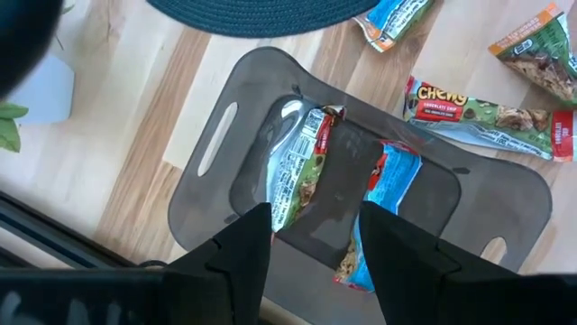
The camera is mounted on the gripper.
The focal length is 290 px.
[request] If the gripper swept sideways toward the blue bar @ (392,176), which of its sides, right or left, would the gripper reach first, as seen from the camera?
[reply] left
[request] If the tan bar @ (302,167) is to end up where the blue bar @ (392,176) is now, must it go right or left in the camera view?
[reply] right
